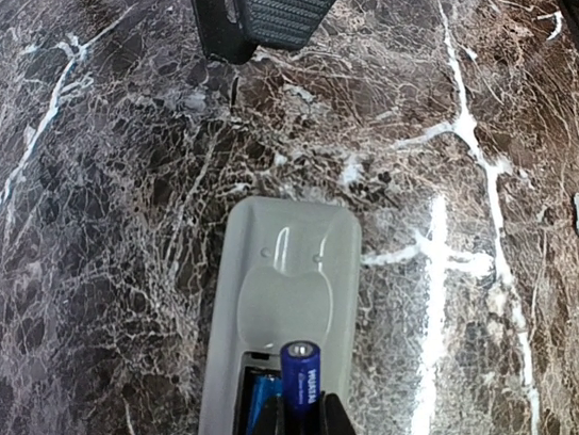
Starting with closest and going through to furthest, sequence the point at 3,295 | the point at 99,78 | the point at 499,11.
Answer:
the point at 3,295
the point at 99,78
the point at 499,11

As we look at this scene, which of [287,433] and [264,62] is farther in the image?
[264,62]

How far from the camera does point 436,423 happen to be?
121 millimetres

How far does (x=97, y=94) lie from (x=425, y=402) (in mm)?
210

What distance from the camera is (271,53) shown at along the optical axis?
0.175 meters

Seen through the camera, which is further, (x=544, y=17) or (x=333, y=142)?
(x=544, y=17)

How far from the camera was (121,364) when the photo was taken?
0.126 meters

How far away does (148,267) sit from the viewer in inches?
5.48

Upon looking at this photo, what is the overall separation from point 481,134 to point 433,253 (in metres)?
0.070

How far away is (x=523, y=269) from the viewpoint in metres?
0.142

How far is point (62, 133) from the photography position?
0.159 m

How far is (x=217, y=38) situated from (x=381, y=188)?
8.9 cm

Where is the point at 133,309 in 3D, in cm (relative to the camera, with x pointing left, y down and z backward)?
(6.2, 3.7, -13.3)

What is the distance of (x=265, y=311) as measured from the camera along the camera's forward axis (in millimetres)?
115

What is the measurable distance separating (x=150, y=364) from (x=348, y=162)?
11.7 centimetres

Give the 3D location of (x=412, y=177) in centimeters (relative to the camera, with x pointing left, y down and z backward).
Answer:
(-5.4, -1.8, -15.4)

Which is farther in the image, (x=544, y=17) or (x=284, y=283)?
(x=544, y=17)

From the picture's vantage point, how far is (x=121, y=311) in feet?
0.436

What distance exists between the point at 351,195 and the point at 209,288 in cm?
6.9

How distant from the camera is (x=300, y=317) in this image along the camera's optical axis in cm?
11.3

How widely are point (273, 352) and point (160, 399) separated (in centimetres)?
5.3

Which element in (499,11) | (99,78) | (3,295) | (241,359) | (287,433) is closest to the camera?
(287,433)

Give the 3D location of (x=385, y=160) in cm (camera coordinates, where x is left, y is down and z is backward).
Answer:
(-4.3, -2.5, -15.7)
